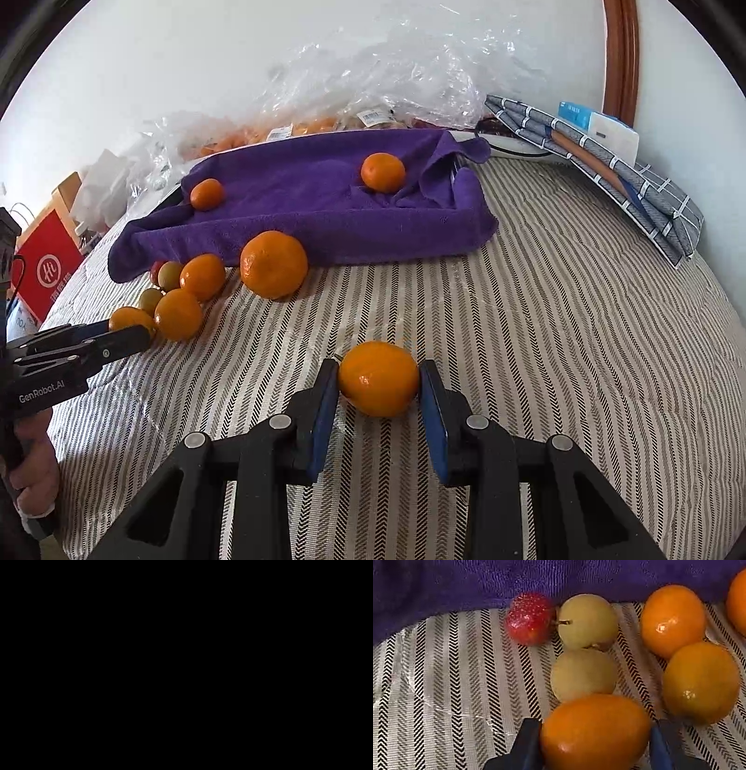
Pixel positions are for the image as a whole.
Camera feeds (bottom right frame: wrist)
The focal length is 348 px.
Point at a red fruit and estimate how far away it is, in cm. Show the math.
Pixel: (531, 618)
Edges: (525, 646), (535, 593)
Apparent span = sqrt((535 - 525)^2 + (646 - 593)^2) = 54 px
Physical span: about 2.3 cm
Distance = focal length * physical span / apparent span = 348 * 2.3 / 54 = 14.8 cm
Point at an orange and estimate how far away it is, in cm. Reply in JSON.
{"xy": [595, 738], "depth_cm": 10.3}
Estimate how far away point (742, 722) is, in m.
0.15
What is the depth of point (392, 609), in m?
0.14
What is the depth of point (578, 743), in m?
0.10
